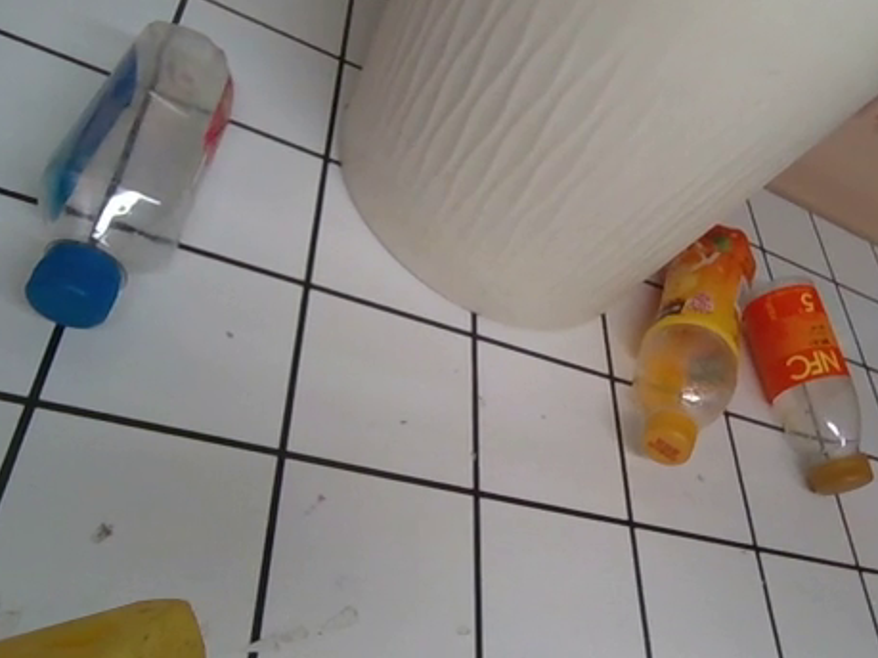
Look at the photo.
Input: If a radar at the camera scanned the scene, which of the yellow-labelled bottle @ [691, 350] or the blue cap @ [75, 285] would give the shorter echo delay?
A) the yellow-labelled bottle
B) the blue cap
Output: B)
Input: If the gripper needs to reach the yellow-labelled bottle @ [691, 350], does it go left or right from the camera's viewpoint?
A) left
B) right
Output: B)
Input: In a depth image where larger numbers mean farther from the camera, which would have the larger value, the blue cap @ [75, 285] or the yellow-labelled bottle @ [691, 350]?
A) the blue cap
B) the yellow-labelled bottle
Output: B)
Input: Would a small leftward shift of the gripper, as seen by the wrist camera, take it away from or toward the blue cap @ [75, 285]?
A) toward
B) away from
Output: A)
